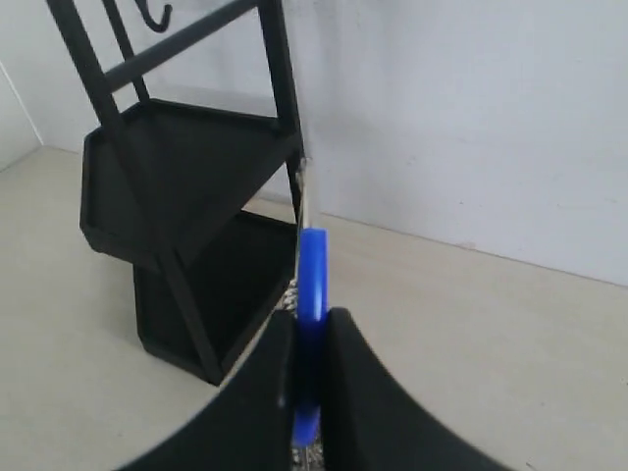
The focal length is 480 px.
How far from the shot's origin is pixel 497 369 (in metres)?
0.474

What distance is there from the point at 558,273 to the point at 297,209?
311mm

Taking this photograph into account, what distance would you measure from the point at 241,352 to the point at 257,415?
1.530ft

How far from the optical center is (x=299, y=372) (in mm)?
86

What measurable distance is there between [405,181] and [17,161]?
0.748 metres

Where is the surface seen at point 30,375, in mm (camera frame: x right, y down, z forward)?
(-306, 174, 531)

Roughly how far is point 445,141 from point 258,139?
203mm

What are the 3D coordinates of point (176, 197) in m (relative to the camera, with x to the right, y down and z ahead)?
(-0.127, -0.017, 0.451)

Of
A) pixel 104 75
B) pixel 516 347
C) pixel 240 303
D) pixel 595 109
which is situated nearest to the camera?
pixel 104 75

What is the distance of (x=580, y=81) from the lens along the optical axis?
0.433m

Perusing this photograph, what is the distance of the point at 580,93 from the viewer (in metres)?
0.439

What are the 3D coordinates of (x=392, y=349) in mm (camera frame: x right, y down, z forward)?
(82, 139, 503)

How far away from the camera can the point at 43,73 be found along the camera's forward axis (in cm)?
80.8

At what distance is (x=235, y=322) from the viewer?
53.6 centimetres

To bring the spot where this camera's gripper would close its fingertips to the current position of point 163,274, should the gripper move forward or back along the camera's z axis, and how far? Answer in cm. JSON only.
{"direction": "forward", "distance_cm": 27.1}

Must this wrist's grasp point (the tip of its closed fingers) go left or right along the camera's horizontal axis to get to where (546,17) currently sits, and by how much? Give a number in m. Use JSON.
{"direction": "right", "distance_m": 0.199}

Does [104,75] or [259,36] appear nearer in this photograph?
[104,75]

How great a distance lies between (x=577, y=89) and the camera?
0.438 m

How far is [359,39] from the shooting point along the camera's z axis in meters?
0.502

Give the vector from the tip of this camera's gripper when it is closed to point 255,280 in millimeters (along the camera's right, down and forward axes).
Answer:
(-68, 46, 463)

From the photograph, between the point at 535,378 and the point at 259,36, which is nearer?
the point at 535,378

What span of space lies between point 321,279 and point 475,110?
0.431 m

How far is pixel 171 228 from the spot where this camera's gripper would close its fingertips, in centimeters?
31.6

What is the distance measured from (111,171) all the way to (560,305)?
1.632 feet

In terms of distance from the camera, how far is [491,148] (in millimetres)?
509

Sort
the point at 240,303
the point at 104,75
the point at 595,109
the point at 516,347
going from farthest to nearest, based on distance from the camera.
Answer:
1. the point at 240,303
2. the point at 516,347
3. the point at 595,109
4. the point at 104,75

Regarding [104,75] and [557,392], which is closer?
[104,75]
